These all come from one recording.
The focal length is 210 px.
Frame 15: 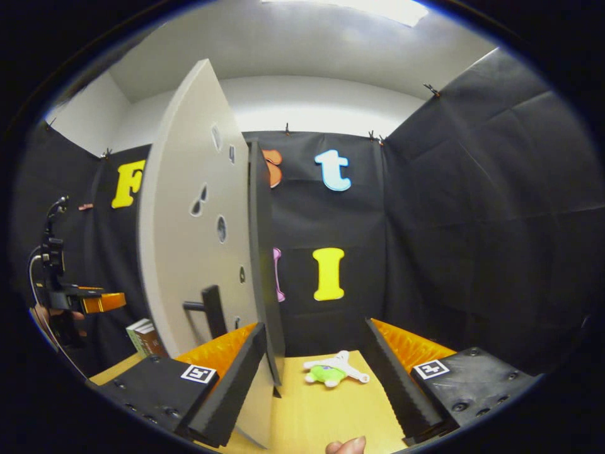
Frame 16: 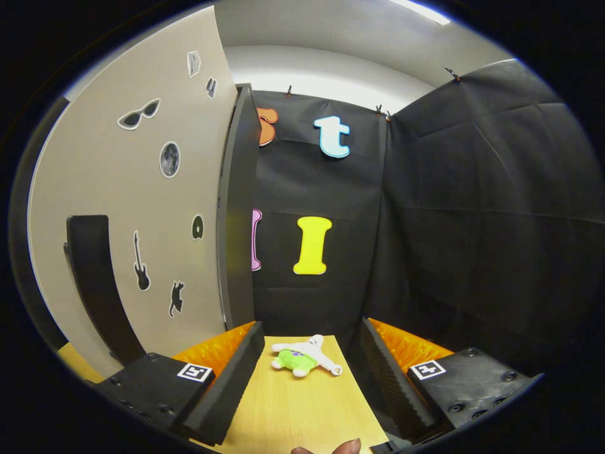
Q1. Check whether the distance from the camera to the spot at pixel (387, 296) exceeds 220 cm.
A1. no

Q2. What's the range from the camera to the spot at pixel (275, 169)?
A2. 89.2 cm

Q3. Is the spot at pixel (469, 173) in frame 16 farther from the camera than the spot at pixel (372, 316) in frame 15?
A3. no

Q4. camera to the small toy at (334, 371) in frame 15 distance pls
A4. 54.0 cm

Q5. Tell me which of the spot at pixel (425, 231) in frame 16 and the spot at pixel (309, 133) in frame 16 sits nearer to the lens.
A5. the spot at pixel (425, 231) in frame 16

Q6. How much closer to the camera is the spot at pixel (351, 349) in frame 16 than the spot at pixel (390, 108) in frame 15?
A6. 17.7 cm

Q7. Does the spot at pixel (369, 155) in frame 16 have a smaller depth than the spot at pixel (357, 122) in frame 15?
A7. yes

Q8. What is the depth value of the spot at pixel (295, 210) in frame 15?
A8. 103.5 cm

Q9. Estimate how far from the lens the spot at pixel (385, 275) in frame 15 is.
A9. 109.0 cm

